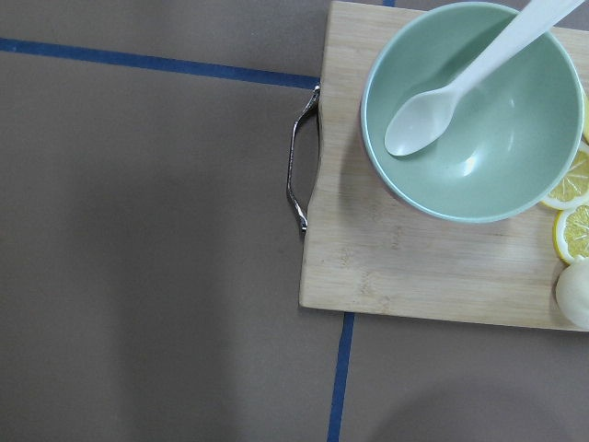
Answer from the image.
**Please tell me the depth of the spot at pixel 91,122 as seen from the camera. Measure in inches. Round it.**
13 inches

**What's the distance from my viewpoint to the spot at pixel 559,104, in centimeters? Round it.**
27 centimeters

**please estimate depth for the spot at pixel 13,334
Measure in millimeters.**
348 millimeters

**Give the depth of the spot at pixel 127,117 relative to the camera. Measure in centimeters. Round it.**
34 centimeters

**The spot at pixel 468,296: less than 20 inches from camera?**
yes

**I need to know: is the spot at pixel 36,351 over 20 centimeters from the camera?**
yes

